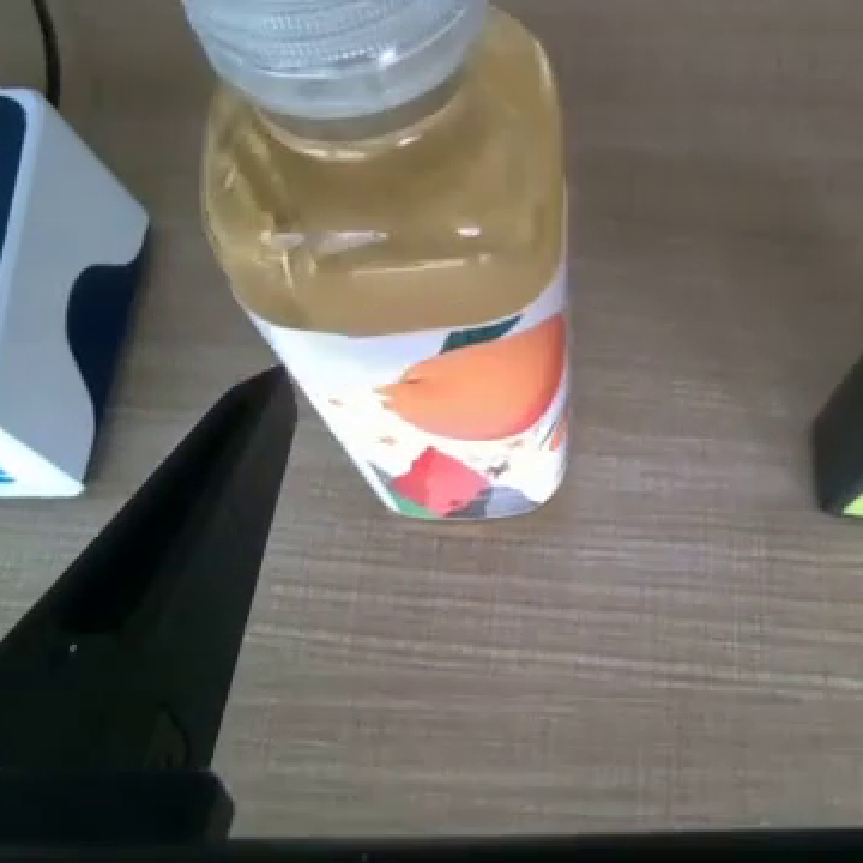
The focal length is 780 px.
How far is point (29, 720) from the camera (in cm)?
6.6
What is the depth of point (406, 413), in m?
0.16
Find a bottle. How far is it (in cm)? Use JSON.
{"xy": [382, 147], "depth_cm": 11.7}
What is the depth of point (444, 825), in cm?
21.7
